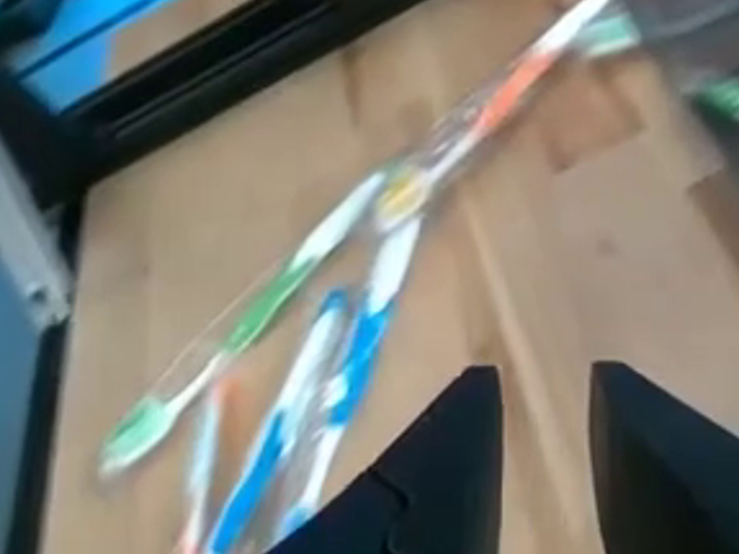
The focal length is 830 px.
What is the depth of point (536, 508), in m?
0.28
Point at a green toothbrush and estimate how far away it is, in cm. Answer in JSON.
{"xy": [142, 429], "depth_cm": 37.1}
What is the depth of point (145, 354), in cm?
40.9
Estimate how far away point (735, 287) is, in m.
0.30
